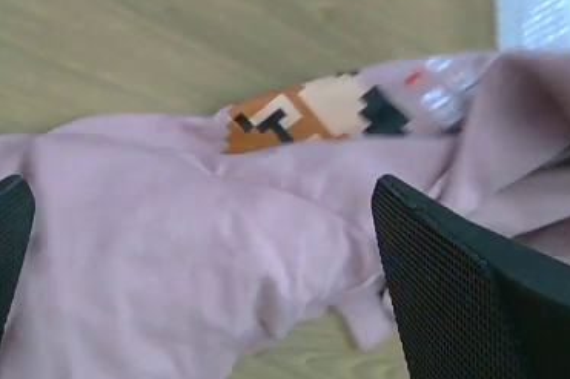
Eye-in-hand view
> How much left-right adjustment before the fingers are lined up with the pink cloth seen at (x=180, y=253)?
left: 0.016 meters
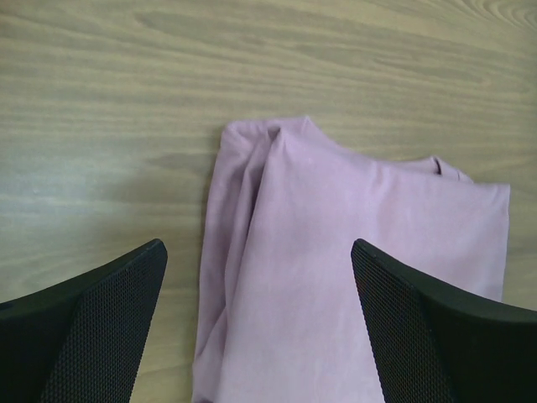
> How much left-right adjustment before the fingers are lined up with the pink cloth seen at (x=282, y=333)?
right: 0.014 meters
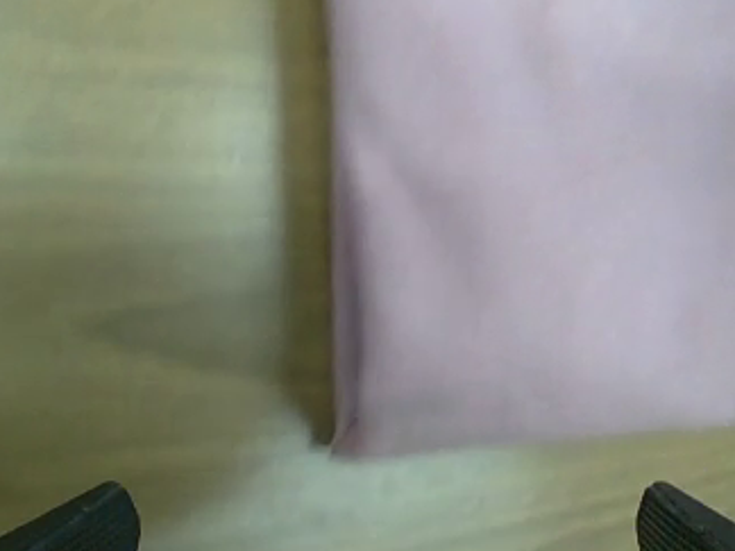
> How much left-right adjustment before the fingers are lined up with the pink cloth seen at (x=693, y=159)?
right: 0.070 meters
